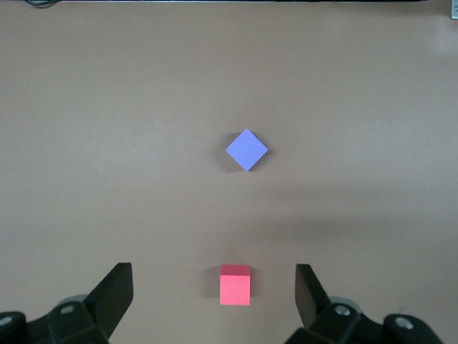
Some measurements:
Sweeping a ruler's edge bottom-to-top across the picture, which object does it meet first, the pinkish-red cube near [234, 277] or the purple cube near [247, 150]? the pinkish-red cube
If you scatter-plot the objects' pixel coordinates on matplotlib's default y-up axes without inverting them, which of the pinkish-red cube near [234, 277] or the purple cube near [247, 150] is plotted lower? the purple cube
